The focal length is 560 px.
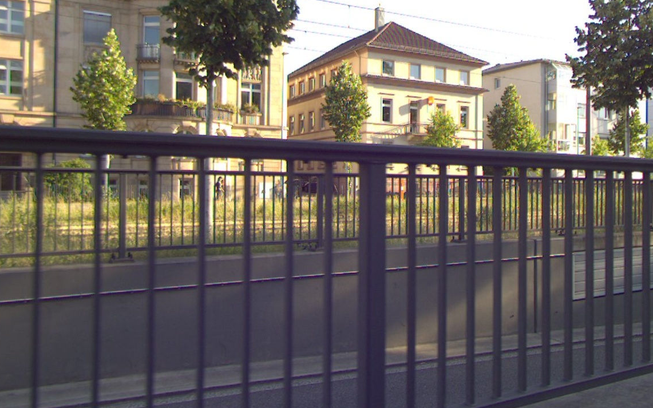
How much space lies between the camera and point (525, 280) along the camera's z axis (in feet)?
30.1

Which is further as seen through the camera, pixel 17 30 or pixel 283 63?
pixel 283 63

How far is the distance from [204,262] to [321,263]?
61.6 inches

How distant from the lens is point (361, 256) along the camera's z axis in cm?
770

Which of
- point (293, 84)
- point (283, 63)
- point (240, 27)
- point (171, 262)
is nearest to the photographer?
point (171, 262)

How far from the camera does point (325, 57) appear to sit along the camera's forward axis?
5337 centimetres

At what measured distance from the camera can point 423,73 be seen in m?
50.0

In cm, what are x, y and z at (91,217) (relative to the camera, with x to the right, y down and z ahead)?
(-692, 35, 1722)

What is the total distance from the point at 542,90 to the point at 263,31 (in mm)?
54498

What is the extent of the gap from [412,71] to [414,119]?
8097mm

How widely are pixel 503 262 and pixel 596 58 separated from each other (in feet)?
19.8

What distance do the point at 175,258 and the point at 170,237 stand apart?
885 millimetres

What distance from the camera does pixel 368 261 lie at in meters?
7.68

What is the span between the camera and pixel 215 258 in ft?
22.4

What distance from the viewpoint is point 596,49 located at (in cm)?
1267

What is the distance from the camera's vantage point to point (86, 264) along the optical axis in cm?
620

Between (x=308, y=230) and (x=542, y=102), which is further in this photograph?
(x=542, y=102)

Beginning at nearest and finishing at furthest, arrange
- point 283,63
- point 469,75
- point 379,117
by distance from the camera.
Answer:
point 283,63
point 379,117
point 469,75

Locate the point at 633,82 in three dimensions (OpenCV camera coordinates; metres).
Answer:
(6.96, -2.65, 12.21)

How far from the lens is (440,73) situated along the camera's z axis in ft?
167

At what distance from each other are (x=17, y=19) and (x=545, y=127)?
40.7 meters

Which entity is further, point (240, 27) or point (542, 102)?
point (542, 102)

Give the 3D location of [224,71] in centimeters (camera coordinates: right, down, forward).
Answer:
(-147, -185, 819)
